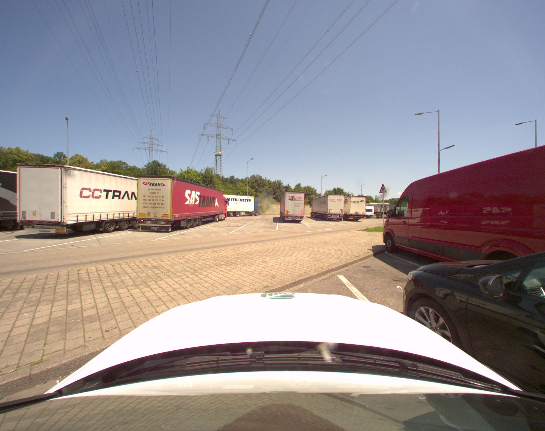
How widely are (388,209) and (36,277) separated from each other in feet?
32.3

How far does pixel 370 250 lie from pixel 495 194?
440 cm

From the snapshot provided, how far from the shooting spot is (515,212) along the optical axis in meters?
3.45

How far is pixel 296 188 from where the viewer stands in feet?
230

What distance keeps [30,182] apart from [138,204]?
16.9ft

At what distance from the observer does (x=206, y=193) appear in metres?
22.2

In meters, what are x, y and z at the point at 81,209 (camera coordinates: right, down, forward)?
(-11.22, -0.36, 12.59)

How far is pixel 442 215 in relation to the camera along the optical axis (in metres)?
5.17

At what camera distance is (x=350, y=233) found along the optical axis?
1342cm

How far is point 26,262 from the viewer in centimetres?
680

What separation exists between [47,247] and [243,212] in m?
33.8

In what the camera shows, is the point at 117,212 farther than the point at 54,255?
Yes

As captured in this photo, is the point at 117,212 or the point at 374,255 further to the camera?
the point at 117,212

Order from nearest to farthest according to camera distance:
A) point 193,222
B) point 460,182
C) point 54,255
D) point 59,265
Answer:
point 460,182 → point 59,265 → point 54,255 → point 193,222

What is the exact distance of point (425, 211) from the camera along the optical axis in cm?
580

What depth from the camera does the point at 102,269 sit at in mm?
5217

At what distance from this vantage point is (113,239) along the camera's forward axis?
40.5 feet

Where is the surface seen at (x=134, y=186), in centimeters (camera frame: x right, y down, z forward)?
(-1100, -231, 1695)

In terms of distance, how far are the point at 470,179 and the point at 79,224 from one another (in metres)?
18.0

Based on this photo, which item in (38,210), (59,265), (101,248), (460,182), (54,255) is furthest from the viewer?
(38,210)

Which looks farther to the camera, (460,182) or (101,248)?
(101,248)

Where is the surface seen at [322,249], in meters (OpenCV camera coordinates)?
(1.91, 1.27, 8.05)

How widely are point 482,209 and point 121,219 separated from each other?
1926 centimetres
